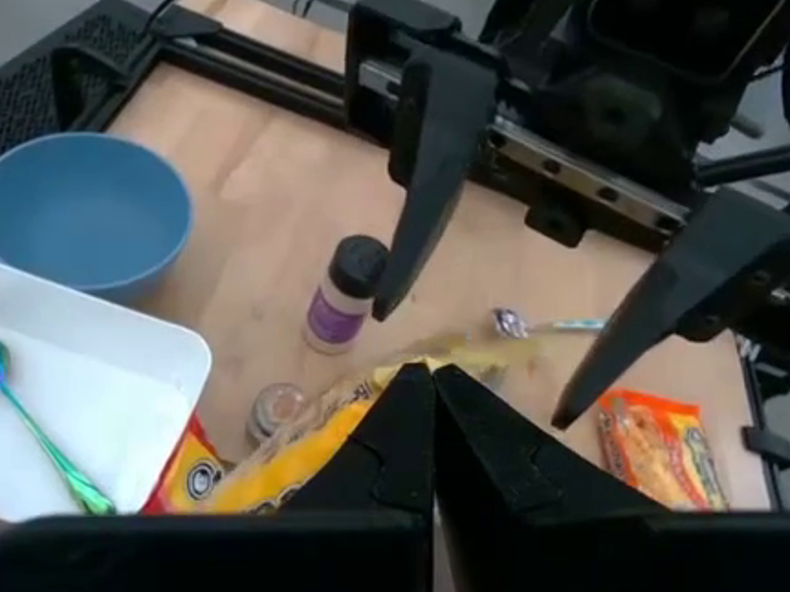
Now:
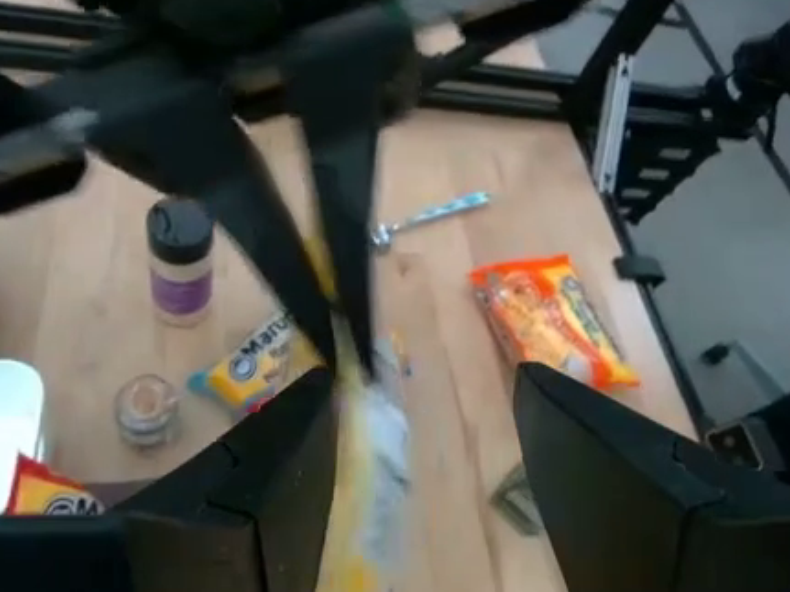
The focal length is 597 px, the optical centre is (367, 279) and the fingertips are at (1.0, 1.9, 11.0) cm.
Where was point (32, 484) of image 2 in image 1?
[191, 444]
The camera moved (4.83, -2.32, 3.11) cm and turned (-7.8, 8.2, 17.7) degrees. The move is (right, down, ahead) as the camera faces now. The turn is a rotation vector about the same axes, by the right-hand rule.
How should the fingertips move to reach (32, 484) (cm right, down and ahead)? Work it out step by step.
Match in image 1: (191, 444)
Lens distortion: small
Without the rotation = (191, 444) rotated by (7.8, -8.2, -17.7) degrees = (151, 425)
Disparity in x = 151 - 32 = 119 px
Pixels from centre = 151 - 367 = -216 px
Depth = (focal length * move right - pixels from centre * move ahead) / disparity = (597 * 4.83 - (-216) * 3.11) / 119 = (2883.51 - (-671.76)) / 119 = 3555.27 / 119 = 29.9 cm
Right of the camera: about -17.1 cm
Down from the camera: about 10.4 cm
Offset = (right, down, depth) - fingertips = (-17.1, 10.4, 29.9) - (1.0, 1.9, 11.0) = (-18.1, 8.5, 18.9) cm
Between the fingers? no
